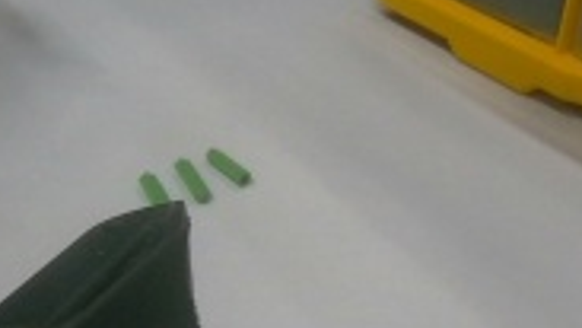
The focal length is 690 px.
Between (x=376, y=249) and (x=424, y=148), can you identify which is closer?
(x=376, y=249)

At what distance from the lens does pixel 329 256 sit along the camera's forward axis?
0.828 ft

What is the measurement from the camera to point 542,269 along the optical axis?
24.1 cm

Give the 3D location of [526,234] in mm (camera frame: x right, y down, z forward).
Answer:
(91, 27, 257)

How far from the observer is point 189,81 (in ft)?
1.20

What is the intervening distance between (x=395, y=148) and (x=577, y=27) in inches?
4.18

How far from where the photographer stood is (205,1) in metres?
0.45

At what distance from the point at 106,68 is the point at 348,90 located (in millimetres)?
125

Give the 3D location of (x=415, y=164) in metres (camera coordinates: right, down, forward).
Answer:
(0.054, 0.000, 0.298)

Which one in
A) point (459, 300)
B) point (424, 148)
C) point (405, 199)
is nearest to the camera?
point (459, 300)

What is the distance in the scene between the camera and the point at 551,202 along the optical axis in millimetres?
273

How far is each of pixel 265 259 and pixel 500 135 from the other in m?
0.13

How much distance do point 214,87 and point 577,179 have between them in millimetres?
181

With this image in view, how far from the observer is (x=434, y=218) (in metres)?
0.27

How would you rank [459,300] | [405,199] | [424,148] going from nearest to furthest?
[459,300]
[405,199]
[424,148]

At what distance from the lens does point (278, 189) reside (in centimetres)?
28.7

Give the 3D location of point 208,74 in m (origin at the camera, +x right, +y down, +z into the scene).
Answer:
(-0.040, -0.045, 0.368)

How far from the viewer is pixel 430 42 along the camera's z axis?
1.291 feet

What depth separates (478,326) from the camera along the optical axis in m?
0.22

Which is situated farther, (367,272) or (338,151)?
(338,151)

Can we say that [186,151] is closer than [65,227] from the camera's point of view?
No

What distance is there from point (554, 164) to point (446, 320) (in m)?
0.11

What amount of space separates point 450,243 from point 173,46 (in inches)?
8.20
